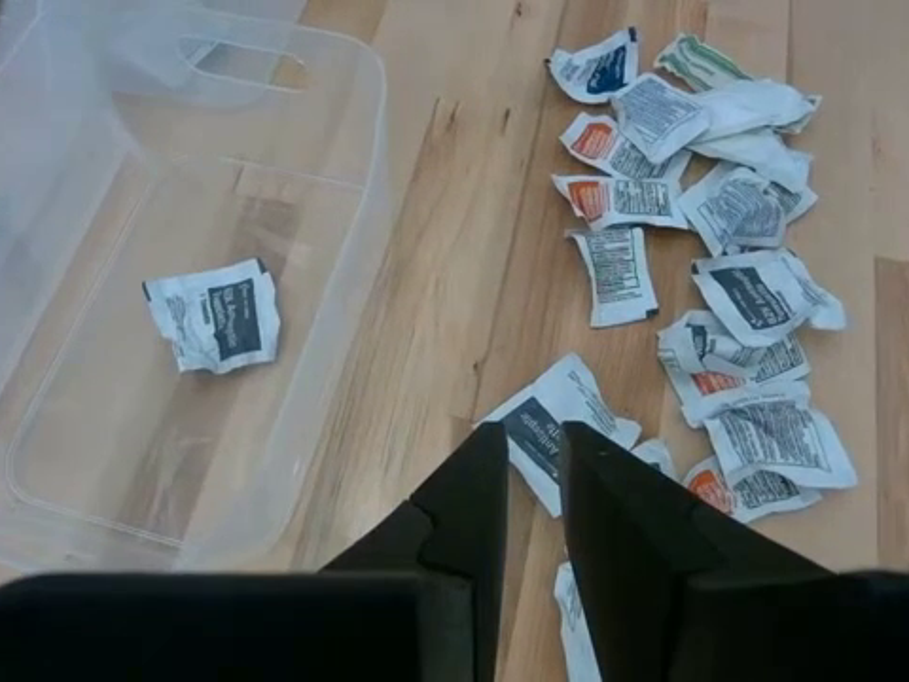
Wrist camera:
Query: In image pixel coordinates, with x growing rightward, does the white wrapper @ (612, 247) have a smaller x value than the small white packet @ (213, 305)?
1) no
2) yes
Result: 1)
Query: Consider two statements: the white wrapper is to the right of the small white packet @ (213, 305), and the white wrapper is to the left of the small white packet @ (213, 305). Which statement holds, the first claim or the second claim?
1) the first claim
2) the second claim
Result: 1)
